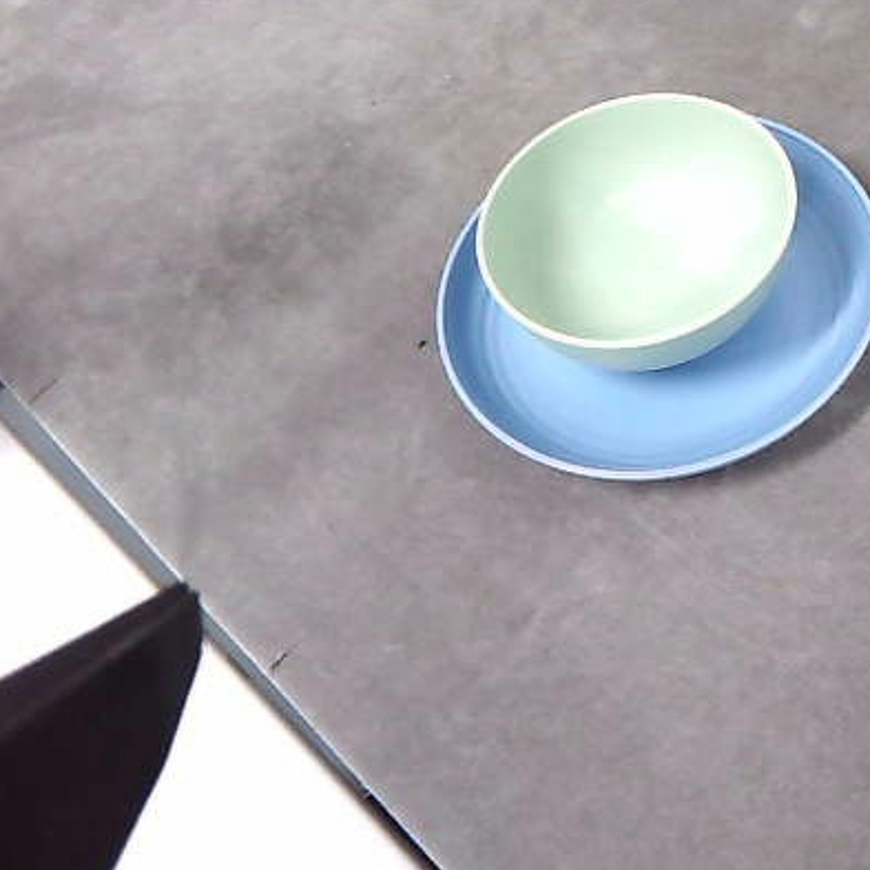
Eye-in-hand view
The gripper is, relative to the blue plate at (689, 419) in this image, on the left.
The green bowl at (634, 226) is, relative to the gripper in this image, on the right.
